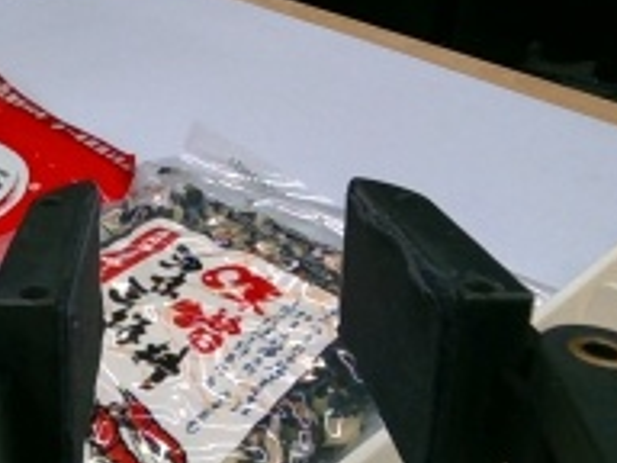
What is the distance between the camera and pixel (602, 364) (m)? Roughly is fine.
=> I'd say 0.07 metres.
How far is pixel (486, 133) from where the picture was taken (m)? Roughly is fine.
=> 0.42 metres.
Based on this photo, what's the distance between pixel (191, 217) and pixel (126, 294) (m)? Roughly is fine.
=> Approximately 0.06 metres.
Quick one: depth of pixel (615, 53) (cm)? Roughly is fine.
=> I'd say 217 centimetres.
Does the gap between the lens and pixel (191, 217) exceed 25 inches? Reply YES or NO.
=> NO
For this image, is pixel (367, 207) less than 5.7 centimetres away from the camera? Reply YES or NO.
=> NO
